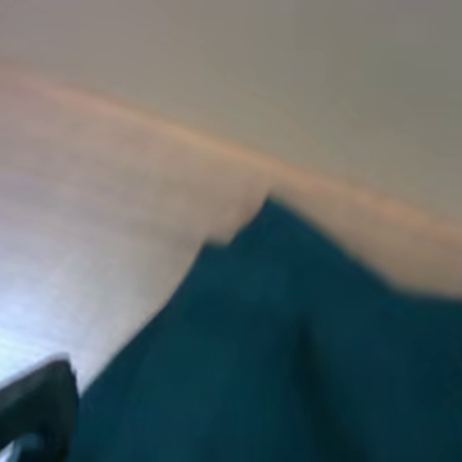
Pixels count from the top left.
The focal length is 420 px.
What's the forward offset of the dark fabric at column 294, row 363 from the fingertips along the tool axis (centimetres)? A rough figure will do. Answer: 10
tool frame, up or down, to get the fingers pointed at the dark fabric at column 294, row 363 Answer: down
